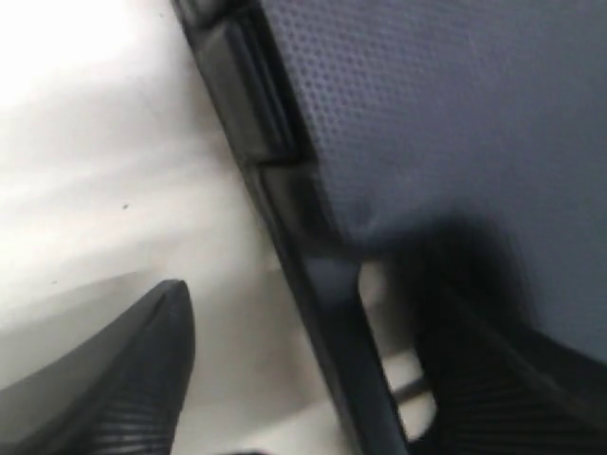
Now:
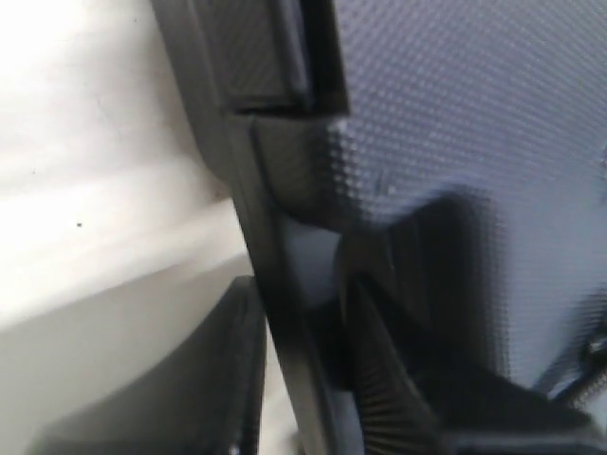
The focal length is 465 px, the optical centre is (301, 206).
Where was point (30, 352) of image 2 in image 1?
[46, 320]
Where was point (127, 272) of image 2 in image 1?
[133, 252]
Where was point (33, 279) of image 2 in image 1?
[46, 255]
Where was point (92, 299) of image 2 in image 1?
[101, 275]
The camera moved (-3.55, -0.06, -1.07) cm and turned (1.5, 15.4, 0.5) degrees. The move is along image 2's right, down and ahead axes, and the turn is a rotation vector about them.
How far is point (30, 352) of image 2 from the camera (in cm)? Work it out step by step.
Same point in image 1: (46, 320)
Lens distortion: small
Corrected for the turn = (46, 320) rotated by (-1.5, -15.4, -0.5) degrees = (-152, 363)
Disparity in x = -152 - 30 = -182 px
Pixels from centre = -152 - 301 = -453 px
Depth = (focal length × move right - pixels from centre × move ahead) / disparity = (465 × (-3.55) - (-453) × (-1.07)) / (-182) = (-1650.75 - 484.71) / (-182) = -2135.46 / (-182) = 11.7 cm
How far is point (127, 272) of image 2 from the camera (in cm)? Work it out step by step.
Same point in image 1: (133, 252)
Lens distortion: small
Corrected for the turn = (133, 252) rotated by (-1.5, -15.4, -0.5) degrees = (-28, 275)
Disparity in x = -28 - 127 = -155 px
Pixels from centre = -28 - 301 = -329 px
Depth = (focal length × move right - pixels from centre × move ahead) / disparity = (465 × (-3.55) - (-329) × (-1.07)) / (-155) = (-1650.75 - 352.03) / (-155) = -2002.78 / (-155) = 12.9 cm
